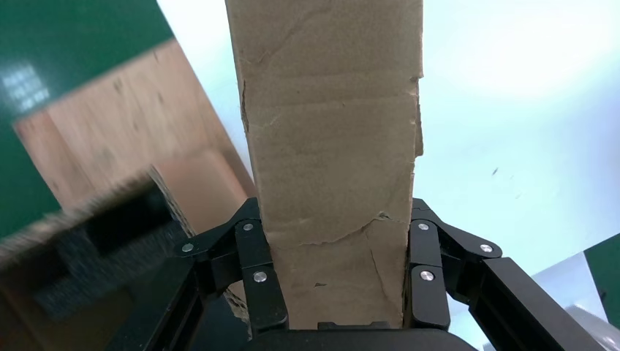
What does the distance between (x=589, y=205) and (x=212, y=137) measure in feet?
1.76

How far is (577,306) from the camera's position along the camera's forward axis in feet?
2.69

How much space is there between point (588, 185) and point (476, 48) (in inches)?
10.33

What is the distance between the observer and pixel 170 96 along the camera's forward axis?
0.39 m

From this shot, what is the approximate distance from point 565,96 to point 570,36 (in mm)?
75

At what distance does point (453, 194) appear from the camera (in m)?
0.43

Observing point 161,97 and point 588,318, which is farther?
point 588,318

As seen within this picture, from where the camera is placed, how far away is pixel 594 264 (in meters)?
0.85

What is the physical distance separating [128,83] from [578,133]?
59.4 centimetres

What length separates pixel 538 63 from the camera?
1.334 feet

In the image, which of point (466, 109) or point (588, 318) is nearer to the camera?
point (466, 109)

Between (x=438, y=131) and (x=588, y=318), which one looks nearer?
(x=438, y=131)

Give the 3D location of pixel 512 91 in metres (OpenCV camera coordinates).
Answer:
(0.263, -0.115, 0.412)

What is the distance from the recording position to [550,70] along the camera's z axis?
0.41 meters

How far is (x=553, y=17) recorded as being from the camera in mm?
395

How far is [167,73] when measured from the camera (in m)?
0.38

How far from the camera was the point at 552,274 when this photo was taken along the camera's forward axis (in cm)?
79.1

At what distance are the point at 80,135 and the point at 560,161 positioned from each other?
0.64m

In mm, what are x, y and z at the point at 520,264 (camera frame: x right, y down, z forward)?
(297, 120, 446)

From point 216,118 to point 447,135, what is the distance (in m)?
0.30

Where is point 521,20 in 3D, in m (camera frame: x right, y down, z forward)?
(0.263, -0.198, 0.392)
